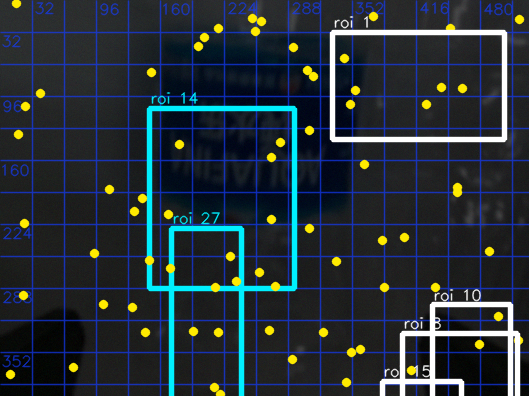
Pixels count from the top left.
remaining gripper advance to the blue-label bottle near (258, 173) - 1.1 inches
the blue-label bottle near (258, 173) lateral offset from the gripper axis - right: 0.1 inches
